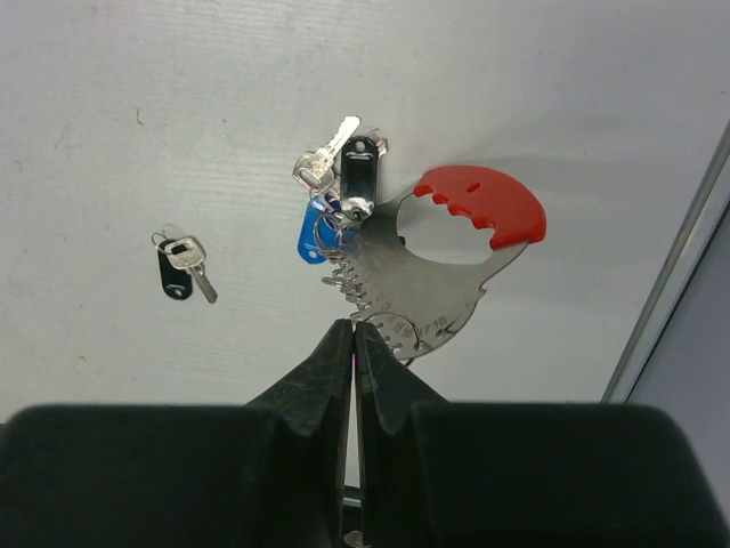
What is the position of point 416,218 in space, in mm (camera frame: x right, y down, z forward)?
(34, -33, 278)

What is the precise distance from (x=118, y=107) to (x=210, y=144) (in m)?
0.06

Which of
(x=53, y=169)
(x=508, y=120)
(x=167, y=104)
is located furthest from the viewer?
(x=53, y=169)

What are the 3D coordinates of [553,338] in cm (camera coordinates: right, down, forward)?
(13.1, 4.5, 30.7)

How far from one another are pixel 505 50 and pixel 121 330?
0.34m

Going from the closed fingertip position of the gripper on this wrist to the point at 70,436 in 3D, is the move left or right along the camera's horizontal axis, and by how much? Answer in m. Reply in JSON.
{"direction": "left", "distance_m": 0.018}

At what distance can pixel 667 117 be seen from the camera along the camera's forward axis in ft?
0.76

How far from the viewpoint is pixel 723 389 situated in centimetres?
26.9

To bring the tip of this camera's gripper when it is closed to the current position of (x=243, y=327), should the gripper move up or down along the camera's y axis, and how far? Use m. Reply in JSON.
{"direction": "down", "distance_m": 0.023}

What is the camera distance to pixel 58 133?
0.28 m

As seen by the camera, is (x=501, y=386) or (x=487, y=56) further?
(x=501, y=386)

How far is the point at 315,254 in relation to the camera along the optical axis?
29.9cm

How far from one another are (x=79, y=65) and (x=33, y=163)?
0.08m

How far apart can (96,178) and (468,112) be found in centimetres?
24.1

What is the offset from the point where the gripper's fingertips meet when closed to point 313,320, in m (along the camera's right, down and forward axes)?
(-0.033, 0.016, 0.178)

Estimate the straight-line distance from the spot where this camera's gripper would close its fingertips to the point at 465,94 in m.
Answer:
0.16

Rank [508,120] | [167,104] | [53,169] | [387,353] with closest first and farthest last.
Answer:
1. [387,353]
2. [508,120]
3. [167,104]
4. [53,169]

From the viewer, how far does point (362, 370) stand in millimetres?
101

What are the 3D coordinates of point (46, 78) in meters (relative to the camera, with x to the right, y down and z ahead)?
(-0.190, -0.117, 0.267)

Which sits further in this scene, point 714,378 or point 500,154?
point 714,378

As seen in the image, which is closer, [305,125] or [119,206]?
[305,125]

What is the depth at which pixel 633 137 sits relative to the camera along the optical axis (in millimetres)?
239

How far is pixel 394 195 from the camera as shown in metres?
0.27

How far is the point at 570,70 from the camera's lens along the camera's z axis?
8.97 inches

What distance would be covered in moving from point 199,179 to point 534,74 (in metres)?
0.20

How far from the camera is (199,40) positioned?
0.24 m

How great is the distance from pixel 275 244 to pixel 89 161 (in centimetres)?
13.2
